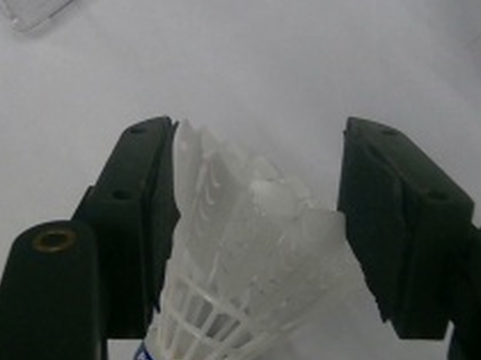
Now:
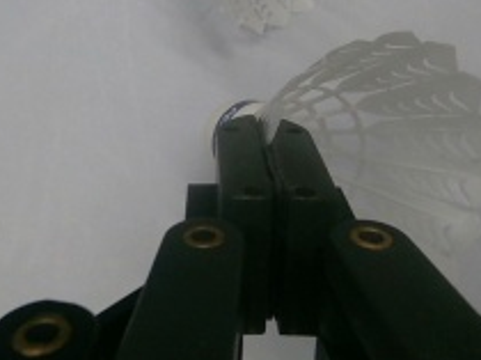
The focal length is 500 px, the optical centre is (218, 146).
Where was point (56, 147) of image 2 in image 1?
[278, 166]
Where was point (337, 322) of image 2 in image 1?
on the gripper
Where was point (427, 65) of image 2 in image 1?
out of view
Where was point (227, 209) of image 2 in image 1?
on the gripper
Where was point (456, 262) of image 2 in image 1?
out of view
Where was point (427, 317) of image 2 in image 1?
on the gripper
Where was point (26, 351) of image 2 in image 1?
on the gripper
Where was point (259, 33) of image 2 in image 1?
out of view
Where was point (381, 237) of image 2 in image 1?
on the gripper
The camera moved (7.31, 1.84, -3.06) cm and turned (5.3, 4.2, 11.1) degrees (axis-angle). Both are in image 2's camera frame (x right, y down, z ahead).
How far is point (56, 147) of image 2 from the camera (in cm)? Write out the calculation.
Same point in image 1: (278, 166)
Lens distortion: small
Without the rotation = (278, 166) rotated by (-5.3, -4.2, -11.1) degrees = (249, 204)
Shift in x = 249 - 56 = 193 px
Pixels from centre = 249 - 218 = 31 px
Depth = (focal length * move right - pixels from centre * move ahead) / shift = (500 * 7.31 - 31 * (-3.06)) / 193 = (3655 - (-94.86)) / 193 = 3749.86 / 193 = 19.4 cm
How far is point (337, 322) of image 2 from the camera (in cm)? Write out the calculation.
Same point in image 1: it moves with the camera, so can't triangulate
Depth by eye ≈ 7.2 cm
